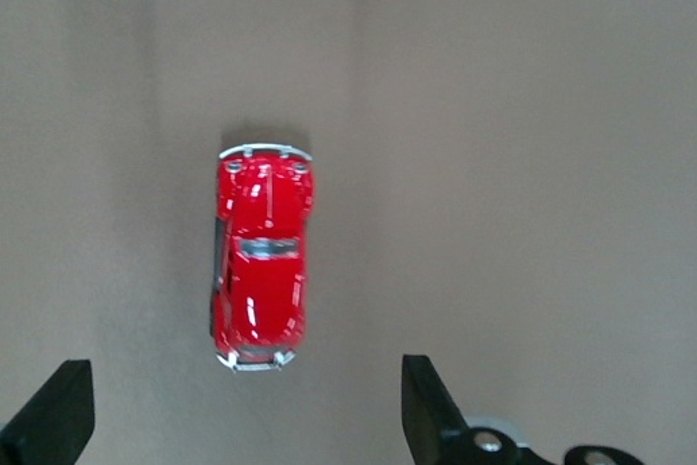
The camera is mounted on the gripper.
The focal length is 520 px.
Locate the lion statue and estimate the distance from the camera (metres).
No lion statue in view, so I can't say.
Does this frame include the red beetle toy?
yes
